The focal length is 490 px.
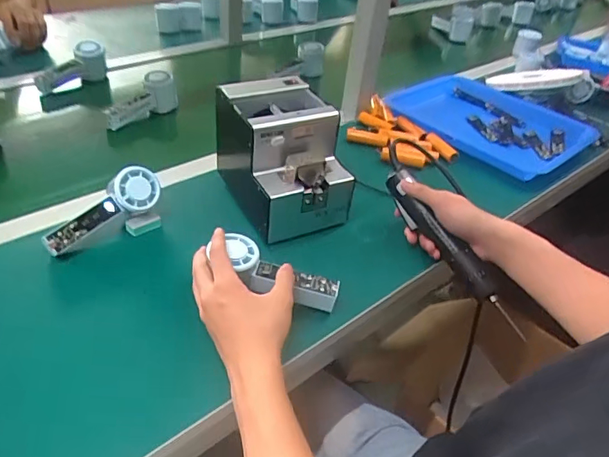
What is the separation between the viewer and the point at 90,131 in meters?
0.833

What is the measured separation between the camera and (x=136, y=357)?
60.2cm

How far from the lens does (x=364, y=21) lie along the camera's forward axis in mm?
832

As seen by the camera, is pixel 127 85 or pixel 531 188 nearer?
pixel 531 188

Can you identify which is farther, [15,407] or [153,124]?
[153,124]

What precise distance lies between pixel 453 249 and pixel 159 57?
82.7 cm

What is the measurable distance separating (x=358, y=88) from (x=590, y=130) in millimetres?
444

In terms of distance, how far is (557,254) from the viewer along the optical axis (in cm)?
55.2

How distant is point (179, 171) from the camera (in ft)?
2.460

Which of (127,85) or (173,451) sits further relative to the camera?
(127,85)

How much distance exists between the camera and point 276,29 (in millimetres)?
1294

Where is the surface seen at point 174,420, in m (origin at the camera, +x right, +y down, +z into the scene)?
(-0.163, 0.240, 0.613)

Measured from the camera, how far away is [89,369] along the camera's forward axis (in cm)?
58.5

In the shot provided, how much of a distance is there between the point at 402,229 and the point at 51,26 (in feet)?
3.496

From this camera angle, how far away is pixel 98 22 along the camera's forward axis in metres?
1.199

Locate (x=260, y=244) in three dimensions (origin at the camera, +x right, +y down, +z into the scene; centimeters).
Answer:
(-5.7, 2.1, 63.4)

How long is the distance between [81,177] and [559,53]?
1210 mm

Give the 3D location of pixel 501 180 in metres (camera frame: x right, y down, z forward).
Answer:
(0.320, -0.079, 0.807)

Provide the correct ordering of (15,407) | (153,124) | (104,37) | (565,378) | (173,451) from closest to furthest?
(565,378) → (173,451) → (15,407) → (153,124) → (104,37)

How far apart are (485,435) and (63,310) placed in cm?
46.6

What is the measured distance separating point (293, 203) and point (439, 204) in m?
0.180

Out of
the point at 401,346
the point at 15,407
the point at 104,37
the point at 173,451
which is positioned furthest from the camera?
the point at 104,37

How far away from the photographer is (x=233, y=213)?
705 millimetres
